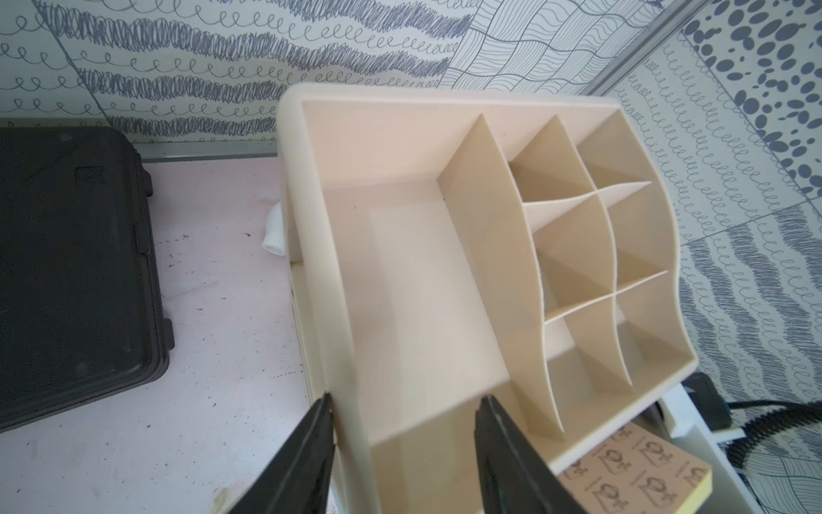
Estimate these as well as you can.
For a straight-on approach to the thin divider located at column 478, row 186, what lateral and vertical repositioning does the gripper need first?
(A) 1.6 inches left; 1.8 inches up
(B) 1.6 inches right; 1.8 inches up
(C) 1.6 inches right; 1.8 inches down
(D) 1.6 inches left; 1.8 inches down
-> B
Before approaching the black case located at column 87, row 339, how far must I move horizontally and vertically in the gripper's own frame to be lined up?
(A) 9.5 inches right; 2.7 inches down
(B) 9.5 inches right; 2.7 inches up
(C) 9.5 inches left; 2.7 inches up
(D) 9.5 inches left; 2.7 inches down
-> D
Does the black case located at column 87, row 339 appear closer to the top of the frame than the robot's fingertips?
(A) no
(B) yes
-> B
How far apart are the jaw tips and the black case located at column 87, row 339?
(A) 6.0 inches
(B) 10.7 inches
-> B
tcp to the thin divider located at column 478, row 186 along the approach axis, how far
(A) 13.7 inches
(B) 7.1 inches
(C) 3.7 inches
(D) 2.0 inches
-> C
